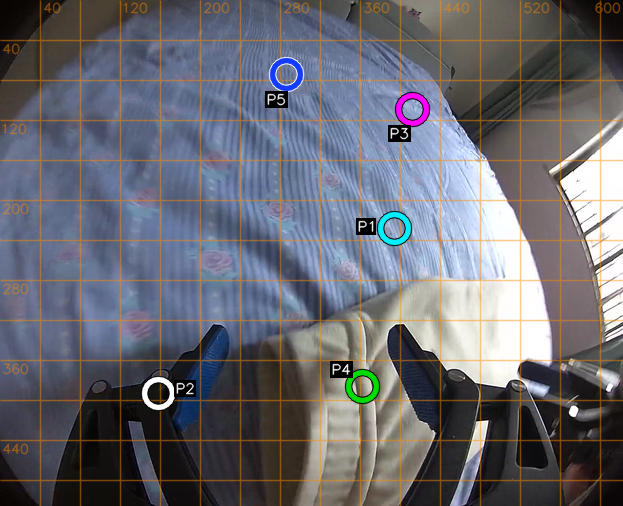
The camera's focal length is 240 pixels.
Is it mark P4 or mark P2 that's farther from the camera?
mark P4

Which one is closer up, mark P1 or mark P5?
mark P1

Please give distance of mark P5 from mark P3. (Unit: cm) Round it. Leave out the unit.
41

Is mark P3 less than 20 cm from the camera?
No

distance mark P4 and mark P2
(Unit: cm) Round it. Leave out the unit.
10

